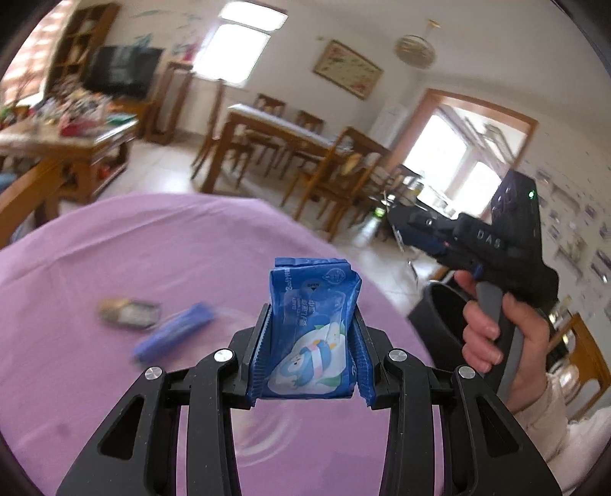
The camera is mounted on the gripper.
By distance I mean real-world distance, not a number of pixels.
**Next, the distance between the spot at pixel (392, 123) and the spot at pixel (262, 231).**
3.48m

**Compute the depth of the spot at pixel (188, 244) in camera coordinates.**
0.27m

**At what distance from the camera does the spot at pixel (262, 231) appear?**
0.38m

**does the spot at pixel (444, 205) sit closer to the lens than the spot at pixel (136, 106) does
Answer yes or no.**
no

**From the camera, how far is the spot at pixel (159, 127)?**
2.30m

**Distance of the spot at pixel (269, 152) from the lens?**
2.99m

